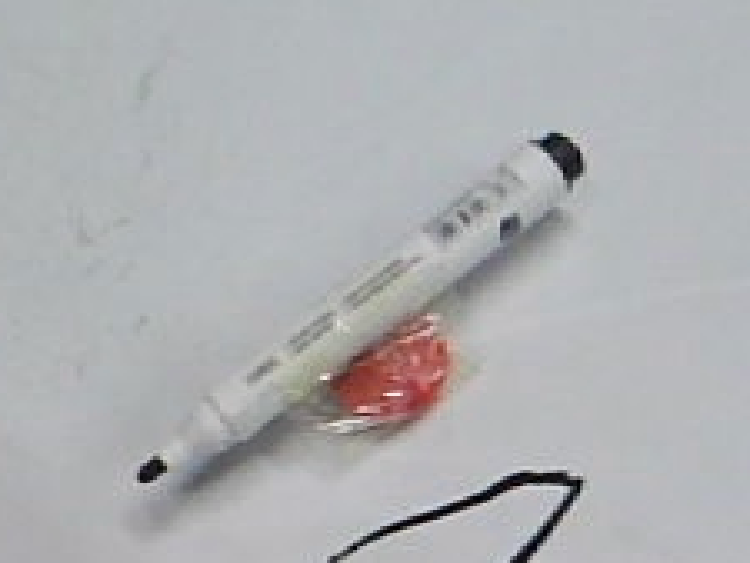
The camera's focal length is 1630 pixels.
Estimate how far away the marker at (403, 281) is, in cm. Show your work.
Physical size ≈ 13.6 cm
Edge pixels: (145, 481), (577, 147)
Size in the image = √((577 − 145)² + (481 − 147)²) = 546 px
Distance = focal length × physical size ÷ size in the image = 1630 × 13.6 ÷ 546 = 40.6 cm
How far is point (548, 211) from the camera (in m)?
0.41
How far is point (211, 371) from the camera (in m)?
0.42
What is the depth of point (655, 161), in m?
0.40
